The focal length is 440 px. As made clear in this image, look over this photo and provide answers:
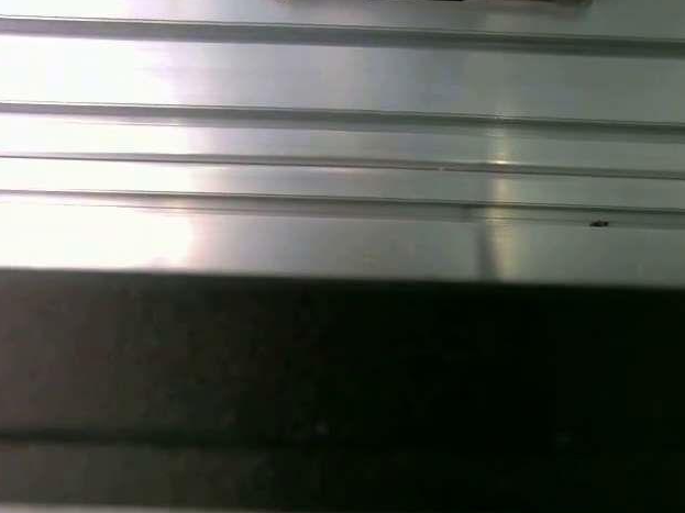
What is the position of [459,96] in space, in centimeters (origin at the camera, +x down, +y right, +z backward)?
(-7.4, 5.4, -20.1)

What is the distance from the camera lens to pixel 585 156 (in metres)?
0.20

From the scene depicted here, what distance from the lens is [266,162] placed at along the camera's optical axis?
201 mm

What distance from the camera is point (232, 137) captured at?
201 mm

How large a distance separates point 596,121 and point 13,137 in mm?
269

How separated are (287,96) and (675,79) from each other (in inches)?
7.10

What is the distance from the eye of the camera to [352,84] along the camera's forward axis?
0.20 m

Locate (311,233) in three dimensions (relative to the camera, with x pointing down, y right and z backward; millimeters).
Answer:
(-10, -14, -200)

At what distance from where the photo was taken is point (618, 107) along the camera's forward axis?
20.1 centimetres

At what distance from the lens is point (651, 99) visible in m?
0.20

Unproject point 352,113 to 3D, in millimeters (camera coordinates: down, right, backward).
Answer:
(-65, 5, -201)

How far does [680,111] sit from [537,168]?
0.235 ft

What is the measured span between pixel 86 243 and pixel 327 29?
0.15 meters

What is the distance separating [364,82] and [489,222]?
0.284 ft

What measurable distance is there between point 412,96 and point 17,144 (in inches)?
7.23

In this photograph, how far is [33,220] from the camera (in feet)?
0.66

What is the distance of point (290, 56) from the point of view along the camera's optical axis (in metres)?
0.20

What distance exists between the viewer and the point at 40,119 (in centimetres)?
20.1
